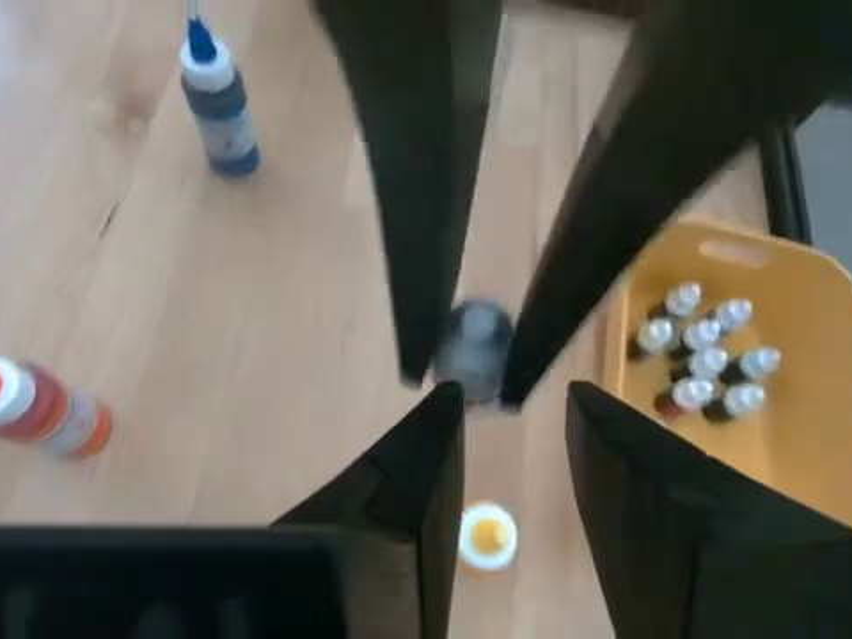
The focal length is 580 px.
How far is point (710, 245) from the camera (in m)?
0.361
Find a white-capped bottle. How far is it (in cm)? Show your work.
Pixel: (744, 398)
Edges: (703, 413), (764, 393)
Size in the image = sqrt((764 - 703)**2 + (413 - 393)**2) = 64 px
Physical size ~ 4.1 cm
Distance = focal length * physical size / size in the image = 580 * 4.1 / 64 = 37.2 cm
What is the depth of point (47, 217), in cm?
36.9
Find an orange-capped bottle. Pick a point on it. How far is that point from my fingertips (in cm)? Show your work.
Where the fingertips would meet: at (506, 411), depth ~ 10.9 cm
Orange-capped bottle: at (18, 407), depth ~ 24.6 cm
Forward = object depth - fingertip depth = 24.6 - 10.9 = 13.7 cm
Right of the fingertips ~ -19.7 cm
Down from the fingertips ~ 2.2 cm
Distance = sqrt(forward**2 + right**2 + down**2) = sqrt(13.7**2 + (-19.7)**2 + 2.2**2) = 24.1 cm
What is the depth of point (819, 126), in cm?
167.0
